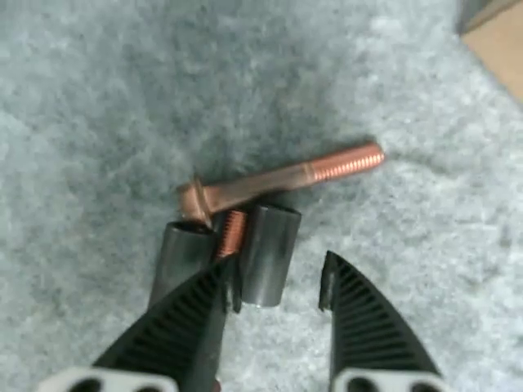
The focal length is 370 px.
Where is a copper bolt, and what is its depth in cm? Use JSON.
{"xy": [200, 202], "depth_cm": 12.2}
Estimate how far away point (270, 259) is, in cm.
12.6
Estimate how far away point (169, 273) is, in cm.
12.3
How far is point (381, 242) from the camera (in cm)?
14.0
